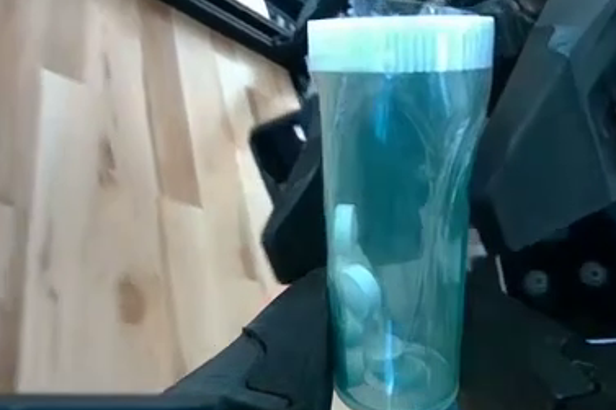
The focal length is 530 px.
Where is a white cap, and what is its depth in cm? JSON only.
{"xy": [428, 43], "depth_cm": 7.5}
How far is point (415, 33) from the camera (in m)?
0.074
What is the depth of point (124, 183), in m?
0.410
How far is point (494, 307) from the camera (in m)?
0.085
